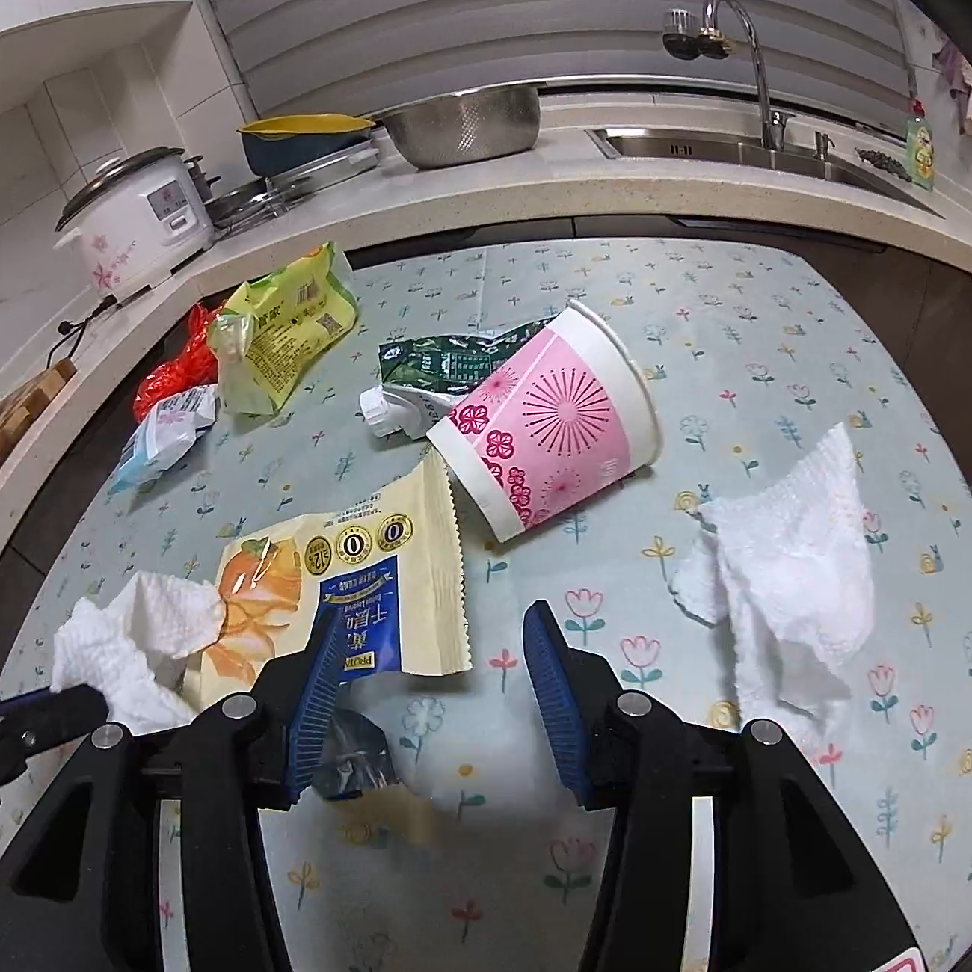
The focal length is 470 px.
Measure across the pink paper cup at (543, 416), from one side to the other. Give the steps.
Physical span ≈ 6.6 cm
Edges: (506, 363), (595, 492)
Span in pixels = √((595 − 506)² + (492 − 363)²) = 157 px
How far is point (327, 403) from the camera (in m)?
0.32
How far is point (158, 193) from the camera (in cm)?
49.9
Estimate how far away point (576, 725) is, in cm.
7.5
